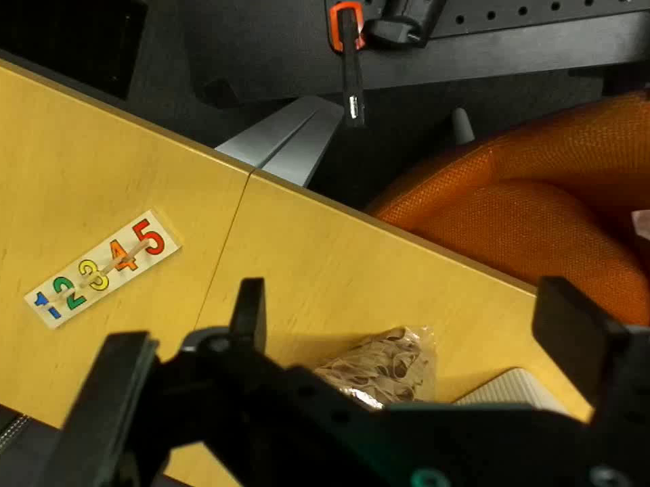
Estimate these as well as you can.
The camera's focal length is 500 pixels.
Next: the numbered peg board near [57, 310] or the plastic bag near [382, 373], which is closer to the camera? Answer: the plastic bag
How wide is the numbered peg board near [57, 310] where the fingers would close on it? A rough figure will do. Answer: 5 centimetres
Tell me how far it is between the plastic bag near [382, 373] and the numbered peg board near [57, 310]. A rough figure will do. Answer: 40 centimetres
